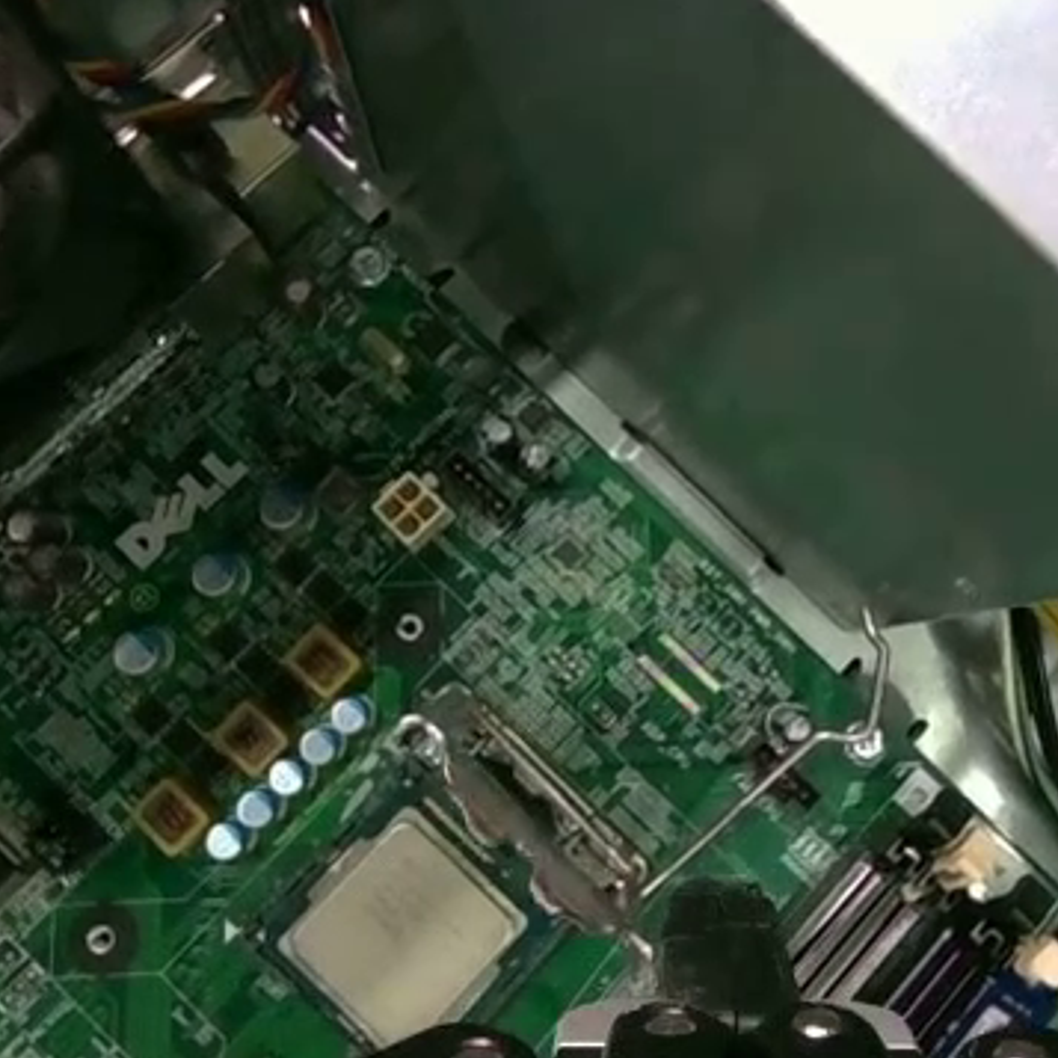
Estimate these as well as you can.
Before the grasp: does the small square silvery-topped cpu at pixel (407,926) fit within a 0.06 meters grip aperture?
yes
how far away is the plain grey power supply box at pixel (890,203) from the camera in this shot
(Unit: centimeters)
10 centimeters, roughly.
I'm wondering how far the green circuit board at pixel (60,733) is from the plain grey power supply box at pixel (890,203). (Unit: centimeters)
Around 18 centimeters.
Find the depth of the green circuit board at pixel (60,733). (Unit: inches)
The green circuit board at pixel (60,733) sits about 8 inches away.
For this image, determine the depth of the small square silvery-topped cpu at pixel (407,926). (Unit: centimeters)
Estimated at 20 centimeters.
